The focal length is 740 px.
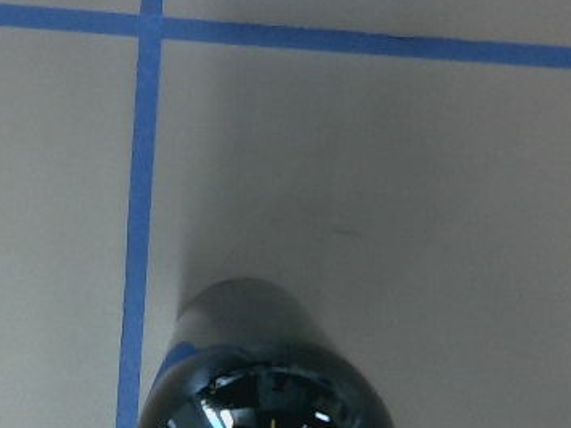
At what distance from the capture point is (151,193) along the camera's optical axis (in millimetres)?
337

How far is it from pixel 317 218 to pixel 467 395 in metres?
0.11

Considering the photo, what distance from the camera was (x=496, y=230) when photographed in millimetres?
352

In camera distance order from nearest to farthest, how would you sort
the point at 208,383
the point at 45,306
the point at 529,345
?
the point at 208,383 → the point at 45,306 → the point at 529,345

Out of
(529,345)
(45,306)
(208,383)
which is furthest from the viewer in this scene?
(529,345)

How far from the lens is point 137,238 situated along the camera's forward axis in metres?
0.34

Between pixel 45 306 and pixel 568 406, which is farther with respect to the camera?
pixel 568 406

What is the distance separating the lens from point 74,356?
0.33 meters

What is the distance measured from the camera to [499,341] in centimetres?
35.3

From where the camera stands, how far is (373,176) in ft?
1.14

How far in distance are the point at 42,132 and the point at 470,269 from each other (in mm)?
205

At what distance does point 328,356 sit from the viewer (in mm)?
206

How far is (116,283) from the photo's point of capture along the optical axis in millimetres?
335

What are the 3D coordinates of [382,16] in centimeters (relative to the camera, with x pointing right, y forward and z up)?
(4.3, 34.6, 8.8)

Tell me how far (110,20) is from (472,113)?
16.8 centimetres

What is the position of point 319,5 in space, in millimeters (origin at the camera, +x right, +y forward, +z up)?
(15, 343, 93)

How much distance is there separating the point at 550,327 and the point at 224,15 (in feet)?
0.68

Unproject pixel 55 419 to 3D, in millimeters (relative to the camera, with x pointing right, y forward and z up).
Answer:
(-107, 333, -95)

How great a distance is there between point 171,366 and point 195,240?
0.12 m

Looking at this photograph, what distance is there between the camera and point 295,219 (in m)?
0.34

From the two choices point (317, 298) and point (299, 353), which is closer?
point (299, 353)

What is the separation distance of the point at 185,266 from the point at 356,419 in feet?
0.53

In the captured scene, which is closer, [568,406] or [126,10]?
[126,10]
